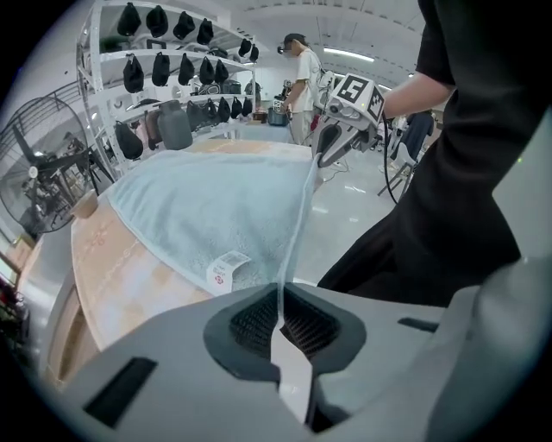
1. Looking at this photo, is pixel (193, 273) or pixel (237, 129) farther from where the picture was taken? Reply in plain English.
Probably pixel (237, 129).
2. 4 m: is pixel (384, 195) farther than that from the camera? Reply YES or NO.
NO
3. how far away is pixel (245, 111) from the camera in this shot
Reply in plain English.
Looks like 1.45 m.
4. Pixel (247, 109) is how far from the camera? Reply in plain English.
The camera is 1.45 m from pixel (247, 109).
